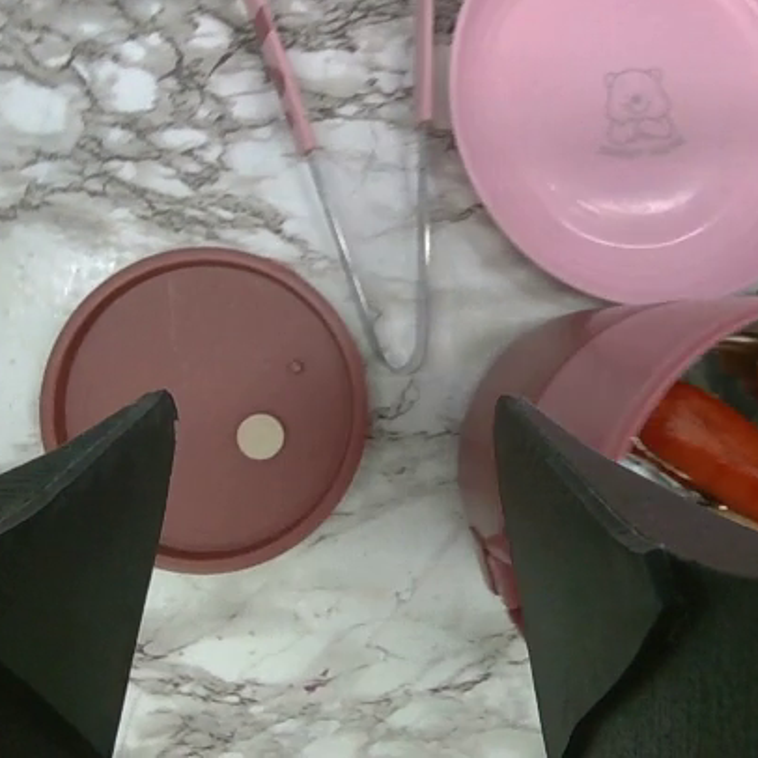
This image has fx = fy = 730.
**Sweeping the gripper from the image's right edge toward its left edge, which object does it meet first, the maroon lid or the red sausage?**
the red sausage

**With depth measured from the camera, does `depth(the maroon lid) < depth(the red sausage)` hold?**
no

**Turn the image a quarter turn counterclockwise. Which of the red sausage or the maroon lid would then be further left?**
the maroon lid

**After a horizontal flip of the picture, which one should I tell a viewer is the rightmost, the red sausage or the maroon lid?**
the maroon lid

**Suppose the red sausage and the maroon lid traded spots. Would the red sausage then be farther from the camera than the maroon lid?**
yes

